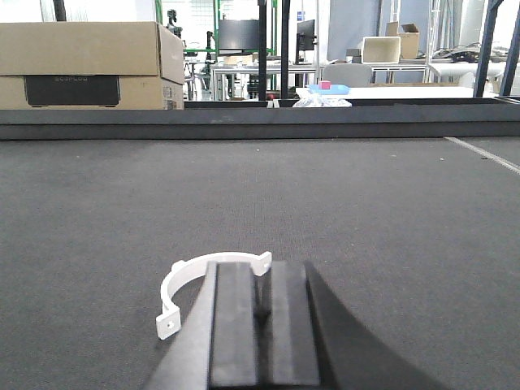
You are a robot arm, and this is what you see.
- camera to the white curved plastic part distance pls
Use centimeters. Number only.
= 34.0
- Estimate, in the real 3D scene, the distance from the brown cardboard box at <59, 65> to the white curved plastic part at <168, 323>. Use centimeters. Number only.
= 88.5
